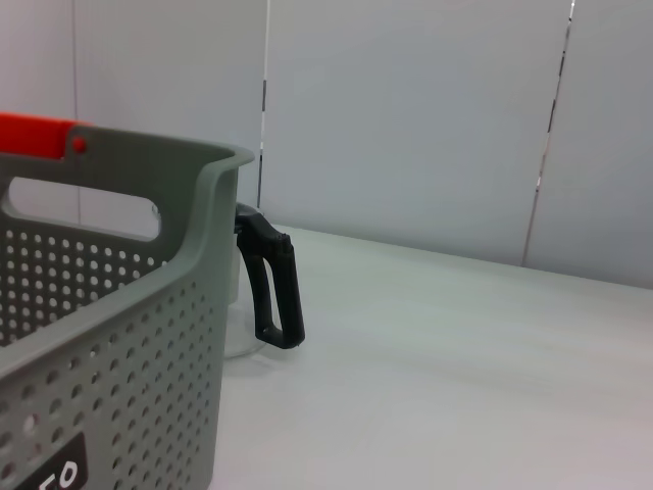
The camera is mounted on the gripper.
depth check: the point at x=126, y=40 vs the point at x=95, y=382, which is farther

The farther one is the point at x=126, y=40.

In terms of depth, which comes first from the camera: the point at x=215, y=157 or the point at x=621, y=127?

The point at x=215, y=157 is nearer the lens.

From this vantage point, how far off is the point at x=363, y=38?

Approximately 83.2 centimeters.

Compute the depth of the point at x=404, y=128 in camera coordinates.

Looks like 84.9 centimeters.

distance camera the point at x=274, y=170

Close to 92.1 centimeters.

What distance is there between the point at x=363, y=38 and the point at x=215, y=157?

I'd say 56.0 centimeters.

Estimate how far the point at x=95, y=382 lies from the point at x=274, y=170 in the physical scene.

Best guess: 72.4 centimeters.

